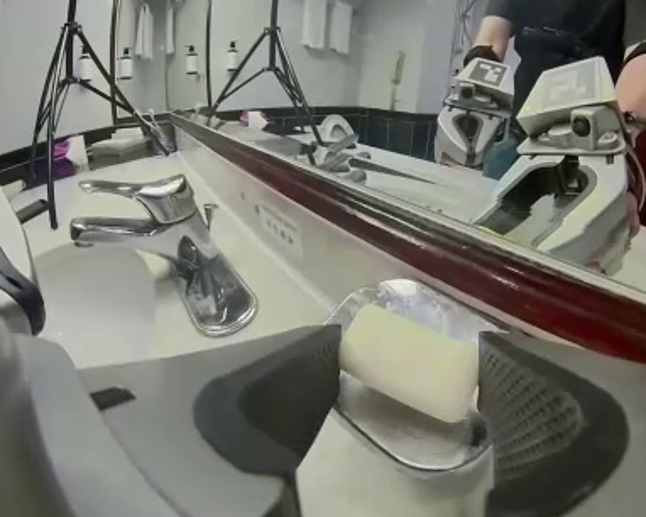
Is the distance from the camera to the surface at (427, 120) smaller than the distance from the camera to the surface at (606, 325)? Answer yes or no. no
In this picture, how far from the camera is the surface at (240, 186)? 36.8 centimetres
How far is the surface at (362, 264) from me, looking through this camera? 19.5 centimetres
